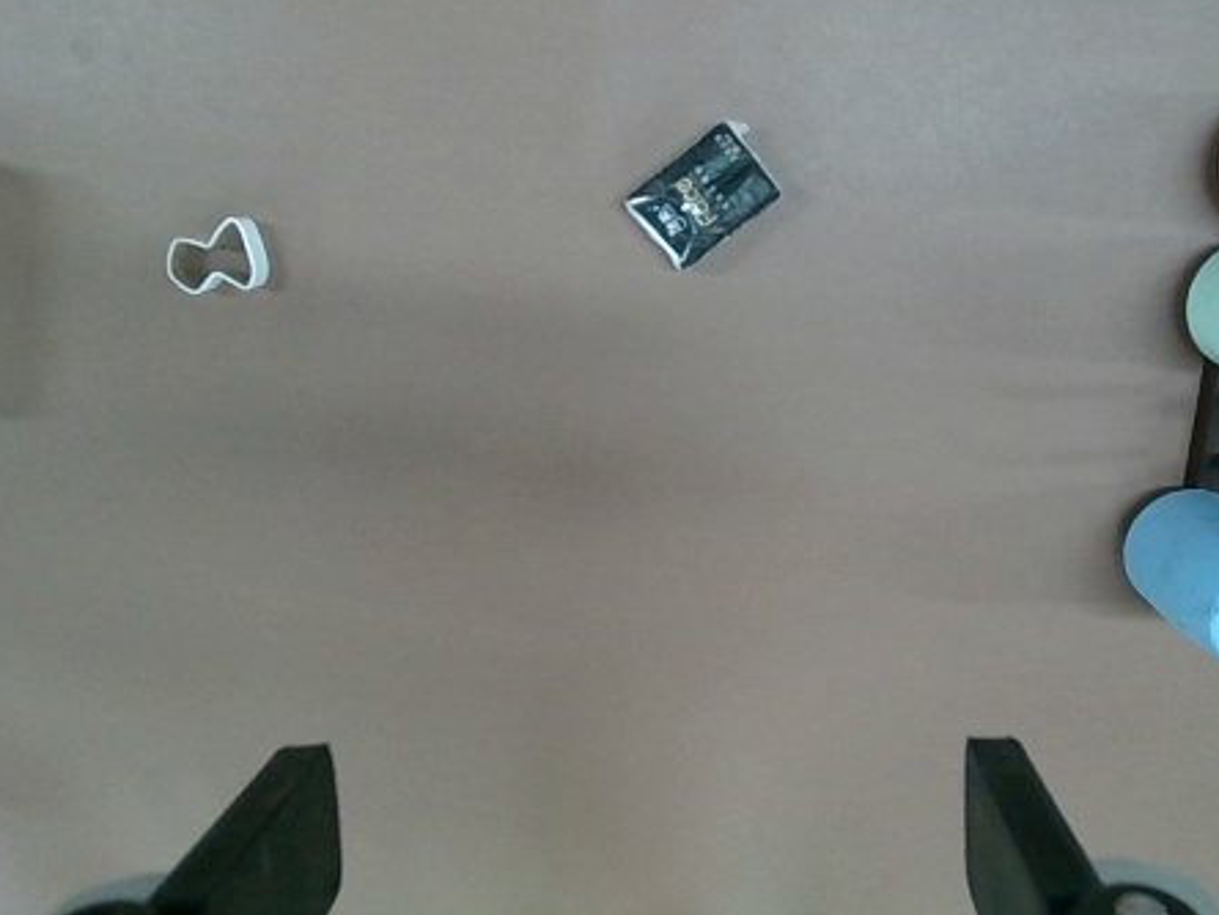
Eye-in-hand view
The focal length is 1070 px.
In this photo, which edge of the blue cylinder near (1201,559) faces toward the black printed packet near (712,188): left or right?
(A) left (B) right

A

For a vector drawn from the black printed packet near (712,188) to the blue cylinder near (1201,559) in image coordinates, does its horizontal component point right or left?
(A) right (B) left

A

